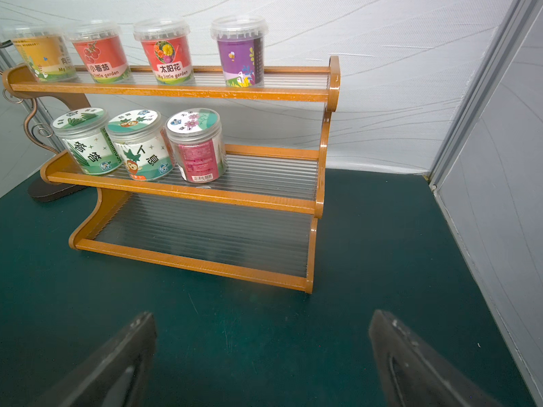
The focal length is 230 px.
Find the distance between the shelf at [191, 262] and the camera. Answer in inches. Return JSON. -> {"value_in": 17.3}
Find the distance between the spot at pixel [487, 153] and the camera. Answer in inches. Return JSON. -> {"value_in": 19.1}
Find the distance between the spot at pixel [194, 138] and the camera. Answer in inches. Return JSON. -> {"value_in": 13.1}
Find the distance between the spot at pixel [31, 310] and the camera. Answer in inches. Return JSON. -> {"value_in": 15.1}
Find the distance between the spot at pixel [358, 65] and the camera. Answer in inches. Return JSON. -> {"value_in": 20.3}
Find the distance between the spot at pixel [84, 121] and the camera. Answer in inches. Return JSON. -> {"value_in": 14.0}
